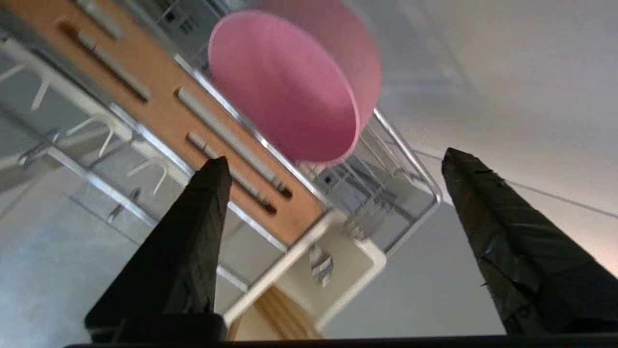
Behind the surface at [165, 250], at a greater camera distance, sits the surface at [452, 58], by 20.7 cm.
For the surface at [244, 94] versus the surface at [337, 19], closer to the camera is the surface at [337, 19].
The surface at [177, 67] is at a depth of 21.3 cm.
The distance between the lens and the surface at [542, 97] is 24.0 cm.
